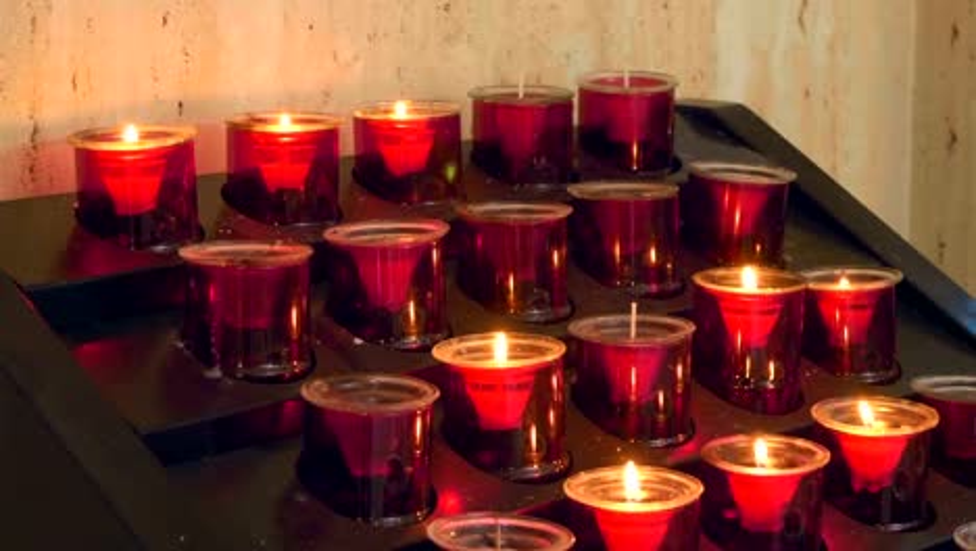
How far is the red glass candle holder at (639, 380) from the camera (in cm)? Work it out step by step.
Endpoints: (638, 314), (637, 443)
Actual size ≈ 6.5 cm
Size in pixels = √((638 - 637)² + (443 - 314)²) = 129 px
Focal length ≈ 3210 px
Depth = focal length · actual size / size in pixels = 3210 · 6.5 / 129 = 161.7 cm
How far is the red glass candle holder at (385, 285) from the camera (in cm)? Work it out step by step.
Endpoints: (385, 219), (386, 346)
Actual size ≈ 6.4 cm
Size in pixels = √((386 - 385)² + (346 - 219)²) = 127 px
Depth = focal length · actual size / size in pixels = 3210 · 6.4 / 127 = 161.8 cm
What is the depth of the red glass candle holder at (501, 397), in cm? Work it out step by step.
Endpoints: (500, 331), (501, 477)
Actual size ≈ 7.2 cm
Size in pixels = √((501 - 500)² + (477 - 331)²) = 146 px
Depth = focal length · actual size / size in pixels = 3210 · 7.2 / 146 = 158.3 cm
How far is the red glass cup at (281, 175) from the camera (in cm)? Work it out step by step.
Endpoints: (226, 168), (339, 168)
Actual size ≈ 5.9 cm
Size in pixels = 339 - 226 = 113 px
Depth = focal length · actual size / size in pixels = 3210 · 5.9 / 113 = 167.6 cm
